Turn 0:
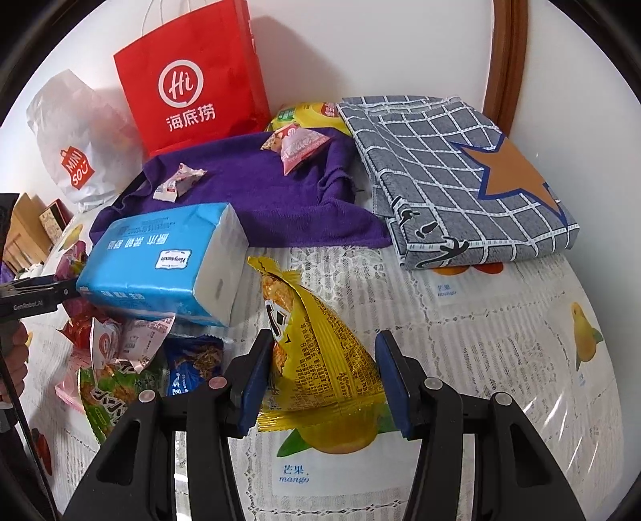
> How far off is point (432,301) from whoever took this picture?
0.177 meters
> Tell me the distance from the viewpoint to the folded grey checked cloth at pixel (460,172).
0.255 meters
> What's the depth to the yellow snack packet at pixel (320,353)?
0.094 meters
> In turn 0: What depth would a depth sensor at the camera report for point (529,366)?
0.131 meters
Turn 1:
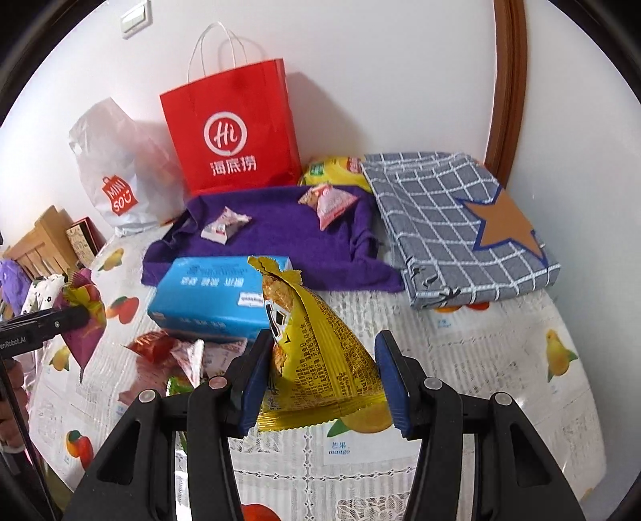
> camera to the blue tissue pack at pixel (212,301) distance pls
0.220 meters
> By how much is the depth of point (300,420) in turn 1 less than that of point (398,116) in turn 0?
0.223 meters
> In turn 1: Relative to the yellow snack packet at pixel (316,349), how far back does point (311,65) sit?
0.259 meters
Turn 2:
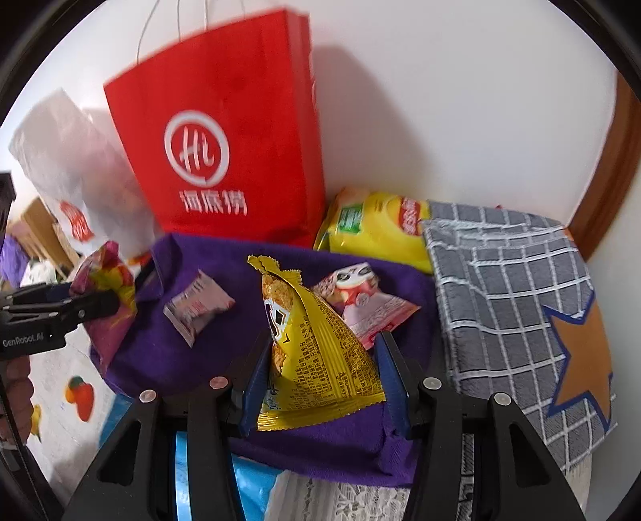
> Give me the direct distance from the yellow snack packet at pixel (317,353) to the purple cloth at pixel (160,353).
0.221 meters
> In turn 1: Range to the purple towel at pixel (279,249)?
0.353 meters
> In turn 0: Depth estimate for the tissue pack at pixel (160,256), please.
0.142 meters
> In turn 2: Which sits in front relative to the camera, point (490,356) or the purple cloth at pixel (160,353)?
point (490,356)
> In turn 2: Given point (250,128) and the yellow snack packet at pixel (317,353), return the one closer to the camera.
the yellow snack packet at pixel (317,353)
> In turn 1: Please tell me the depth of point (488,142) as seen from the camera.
0.442 meters
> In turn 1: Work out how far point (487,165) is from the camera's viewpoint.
0.476 meters
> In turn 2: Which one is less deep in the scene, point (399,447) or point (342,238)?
point (399,447)
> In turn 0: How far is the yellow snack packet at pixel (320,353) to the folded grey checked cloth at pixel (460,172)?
0.280 meters
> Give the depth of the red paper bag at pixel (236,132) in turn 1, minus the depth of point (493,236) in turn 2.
0.108 meters
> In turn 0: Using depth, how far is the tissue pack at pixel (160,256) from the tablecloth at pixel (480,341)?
0.238 meters
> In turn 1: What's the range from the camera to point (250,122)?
0.343 meters
